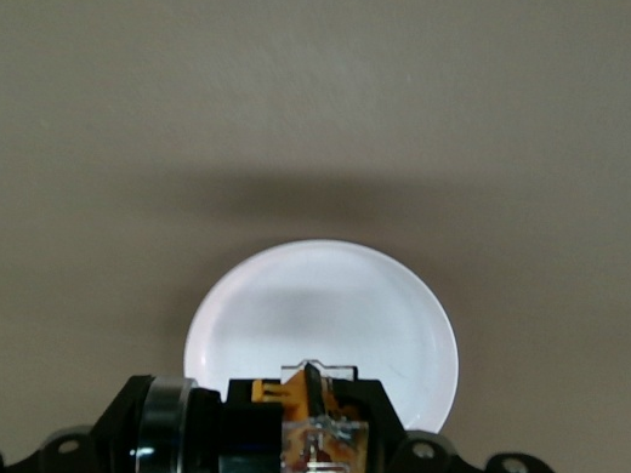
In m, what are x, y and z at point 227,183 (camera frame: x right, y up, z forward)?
(-0.058, 0.035, 0.308)

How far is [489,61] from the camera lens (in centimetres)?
29.2

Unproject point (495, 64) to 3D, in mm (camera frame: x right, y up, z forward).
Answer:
(111, 106, 293)

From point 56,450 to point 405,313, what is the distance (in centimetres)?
25.2

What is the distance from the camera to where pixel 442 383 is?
0.326m

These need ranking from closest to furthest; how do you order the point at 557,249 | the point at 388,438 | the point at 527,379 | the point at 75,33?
the point at 388,438 < the point at 75,33 < the point at 557,249 < the point at 527,379

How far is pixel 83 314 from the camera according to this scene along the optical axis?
12.86 inches

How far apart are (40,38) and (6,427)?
11.24 inches

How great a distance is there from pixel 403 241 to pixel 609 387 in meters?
0.183

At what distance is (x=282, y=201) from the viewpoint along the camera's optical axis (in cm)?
31.1

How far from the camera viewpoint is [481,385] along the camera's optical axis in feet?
1.120

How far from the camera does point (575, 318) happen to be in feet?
1.085

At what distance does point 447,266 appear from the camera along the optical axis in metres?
0.323

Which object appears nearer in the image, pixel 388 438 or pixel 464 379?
pixel 388 438

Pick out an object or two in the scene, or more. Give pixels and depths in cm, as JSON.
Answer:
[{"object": "plate", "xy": [325, 298], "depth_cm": 32.5}, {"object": "switch", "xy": [307, 444], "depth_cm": 12.8}]

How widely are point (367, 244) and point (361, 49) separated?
0.125 meters

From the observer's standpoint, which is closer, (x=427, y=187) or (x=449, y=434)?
(x=427, y=187)

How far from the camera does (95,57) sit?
288 millimetres
